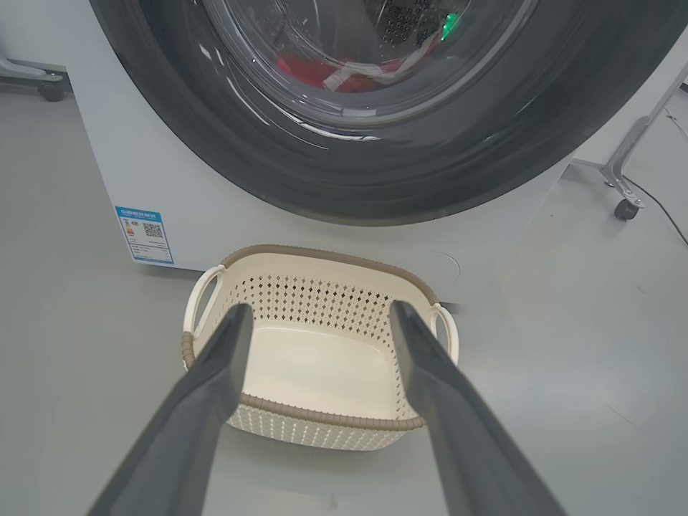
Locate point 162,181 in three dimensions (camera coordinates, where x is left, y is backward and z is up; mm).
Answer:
(236, -446, 100)

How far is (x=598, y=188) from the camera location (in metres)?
1.161

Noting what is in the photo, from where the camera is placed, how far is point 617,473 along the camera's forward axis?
48.1cm

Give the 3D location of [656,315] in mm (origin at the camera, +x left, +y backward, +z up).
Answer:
(-654, -755, -121)

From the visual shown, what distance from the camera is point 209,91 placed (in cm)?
35.1

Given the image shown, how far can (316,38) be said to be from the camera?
1.310ft

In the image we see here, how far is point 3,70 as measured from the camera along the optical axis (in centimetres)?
86.8

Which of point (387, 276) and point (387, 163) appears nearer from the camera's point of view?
point (387, 163)

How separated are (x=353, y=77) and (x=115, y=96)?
27.0 centimetres

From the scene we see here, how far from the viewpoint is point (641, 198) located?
1.165m

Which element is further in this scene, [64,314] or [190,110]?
[64,314]

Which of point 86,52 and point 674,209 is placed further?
point 674,209

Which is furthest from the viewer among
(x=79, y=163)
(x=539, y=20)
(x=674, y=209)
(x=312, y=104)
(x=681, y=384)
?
(x=674, y=209)

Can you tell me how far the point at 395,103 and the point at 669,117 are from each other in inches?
93.84

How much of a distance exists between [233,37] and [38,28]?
892 millimetres

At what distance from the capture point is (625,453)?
50.7cm

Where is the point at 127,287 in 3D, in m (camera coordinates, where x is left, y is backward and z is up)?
(0.351, -0.543, -0.048)

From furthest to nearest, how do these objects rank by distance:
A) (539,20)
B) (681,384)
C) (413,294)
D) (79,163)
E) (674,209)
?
(674,209) > (79,163) > (681,384) > (413,294) > (539,20)

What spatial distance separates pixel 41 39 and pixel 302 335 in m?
1.046

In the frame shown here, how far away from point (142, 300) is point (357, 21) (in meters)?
0.488

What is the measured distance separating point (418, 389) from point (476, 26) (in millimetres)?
398

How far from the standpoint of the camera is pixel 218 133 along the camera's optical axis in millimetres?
372

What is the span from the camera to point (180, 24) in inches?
12.69
